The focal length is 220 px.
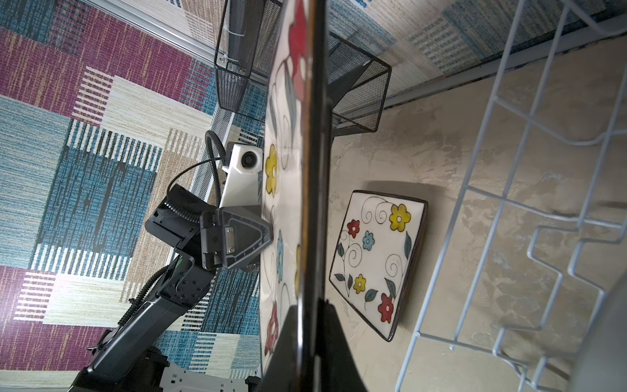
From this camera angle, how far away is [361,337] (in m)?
0.439

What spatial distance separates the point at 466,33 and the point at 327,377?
45.9cm

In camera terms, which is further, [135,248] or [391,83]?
[135,248]

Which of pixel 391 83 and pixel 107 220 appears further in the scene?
pixel 107 220

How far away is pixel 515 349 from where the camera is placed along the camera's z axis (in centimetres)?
23.8

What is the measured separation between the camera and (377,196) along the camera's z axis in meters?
0.449

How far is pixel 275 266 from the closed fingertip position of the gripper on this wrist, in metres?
0.092

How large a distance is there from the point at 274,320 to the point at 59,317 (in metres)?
0.879

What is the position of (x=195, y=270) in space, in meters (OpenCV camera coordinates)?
(-0.165, 0.103, 0.318)

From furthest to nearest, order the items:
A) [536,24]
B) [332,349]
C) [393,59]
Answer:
[393,59], [536,24], [332,349]

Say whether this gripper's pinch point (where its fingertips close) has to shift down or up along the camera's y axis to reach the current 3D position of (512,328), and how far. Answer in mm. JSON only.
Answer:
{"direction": "down", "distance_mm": 88}

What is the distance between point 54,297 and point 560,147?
3.700 feet

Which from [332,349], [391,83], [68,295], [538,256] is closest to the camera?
[332,349]

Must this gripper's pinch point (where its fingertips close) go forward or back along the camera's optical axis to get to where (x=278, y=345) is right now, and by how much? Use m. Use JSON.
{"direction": "back", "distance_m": 0.024}

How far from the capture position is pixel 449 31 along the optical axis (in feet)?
1.139

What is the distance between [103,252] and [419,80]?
3.132 ft

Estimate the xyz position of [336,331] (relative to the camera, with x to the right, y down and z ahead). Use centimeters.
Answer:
(0.9, 4.5, 7.7)

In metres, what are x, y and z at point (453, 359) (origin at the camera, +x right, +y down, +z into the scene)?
(0.188, 0.201, 0.287)

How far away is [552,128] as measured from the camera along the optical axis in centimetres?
25.9

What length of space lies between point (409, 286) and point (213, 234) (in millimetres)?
318

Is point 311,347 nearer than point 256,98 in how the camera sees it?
Yes

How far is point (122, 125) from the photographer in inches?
24.83

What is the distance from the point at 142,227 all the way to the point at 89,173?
191 millimetres

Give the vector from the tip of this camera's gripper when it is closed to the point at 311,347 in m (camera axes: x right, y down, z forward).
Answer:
(0.000, -0.005, -0.024)

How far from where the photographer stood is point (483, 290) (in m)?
0.277

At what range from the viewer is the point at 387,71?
43.6 cm

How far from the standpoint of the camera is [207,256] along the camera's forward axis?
0.256m
